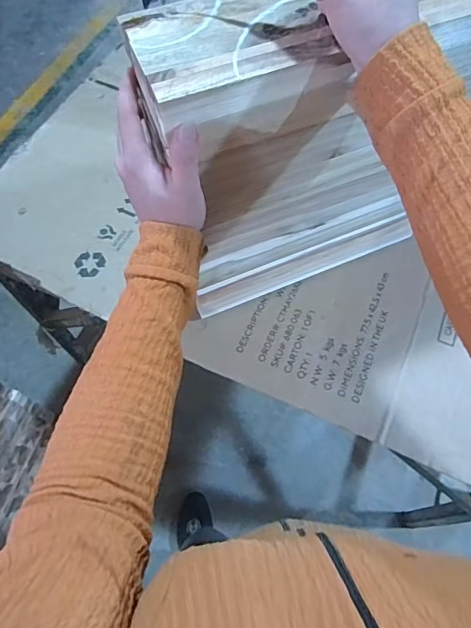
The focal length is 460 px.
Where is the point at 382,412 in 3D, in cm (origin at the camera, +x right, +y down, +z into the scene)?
(18.8, 12.1, 59.7)

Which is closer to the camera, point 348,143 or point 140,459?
point 140,459

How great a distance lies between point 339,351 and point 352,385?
0.048 metres

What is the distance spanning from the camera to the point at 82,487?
325 millimetres

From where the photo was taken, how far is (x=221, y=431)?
1402mm

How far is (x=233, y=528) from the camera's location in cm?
129.0

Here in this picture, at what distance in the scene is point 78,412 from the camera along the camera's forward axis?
345 millimetres

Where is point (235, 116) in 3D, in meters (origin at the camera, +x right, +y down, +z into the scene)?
(0.000, -0.148, 0.322)

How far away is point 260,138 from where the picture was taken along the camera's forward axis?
1.167 ft

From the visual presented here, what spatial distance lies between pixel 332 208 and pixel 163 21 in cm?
27.7

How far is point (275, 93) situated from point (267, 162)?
0.269 feet

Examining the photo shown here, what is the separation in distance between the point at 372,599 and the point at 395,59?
0.300m

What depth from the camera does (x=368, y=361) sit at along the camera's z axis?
624 millimetres

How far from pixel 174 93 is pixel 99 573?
290mm

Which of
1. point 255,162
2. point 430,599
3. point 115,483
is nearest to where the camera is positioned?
point 430,599

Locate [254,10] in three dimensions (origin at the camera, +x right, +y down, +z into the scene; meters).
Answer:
(0.015, -0.232, 0.319)

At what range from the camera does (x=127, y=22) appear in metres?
0.316

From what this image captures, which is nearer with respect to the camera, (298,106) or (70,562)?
(70,562)

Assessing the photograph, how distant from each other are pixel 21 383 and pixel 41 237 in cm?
94.3

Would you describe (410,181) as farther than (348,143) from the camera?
No

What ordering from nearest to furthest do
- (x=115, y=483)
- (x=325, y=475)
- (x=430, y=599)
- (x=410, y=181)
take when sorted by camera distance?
(x=430, y=599), (x=410, y=181), (x=115, y=483), (x=325, y=475)

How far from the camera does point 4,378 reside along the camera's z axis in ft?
4.960

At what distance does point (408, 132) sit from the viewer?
0.275 m
